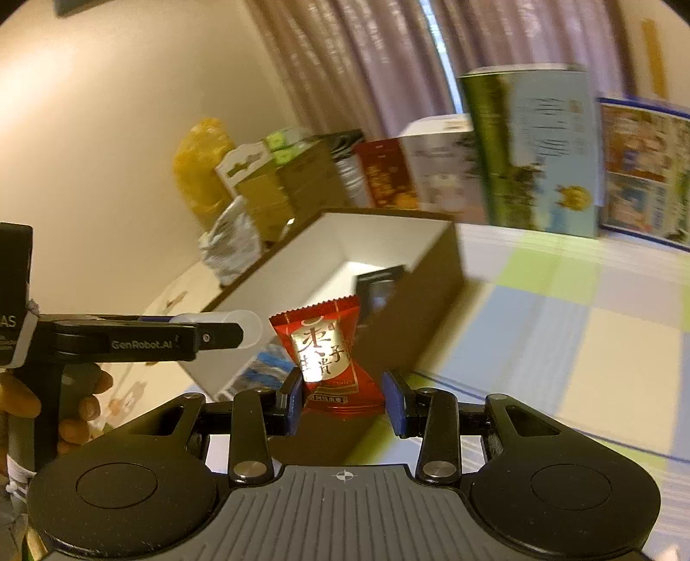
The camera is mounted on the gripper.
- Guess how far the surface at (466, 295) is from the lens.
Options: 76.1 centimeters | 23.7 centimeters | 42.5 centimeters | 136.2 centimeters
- 42.5 centimeters
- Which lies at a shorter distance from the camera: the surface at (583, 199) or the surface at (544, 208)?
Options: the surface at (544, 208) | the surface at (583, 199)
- the surface at (583, 199)
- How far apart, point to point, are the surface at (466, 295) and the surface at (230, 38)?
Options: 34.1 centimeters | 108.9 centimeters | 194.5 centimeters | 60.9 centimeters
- 194.5 centimeters
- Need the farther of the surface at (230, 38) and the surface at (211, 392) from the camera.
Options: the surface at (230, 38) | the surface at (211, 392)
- the surface at (230, 38)
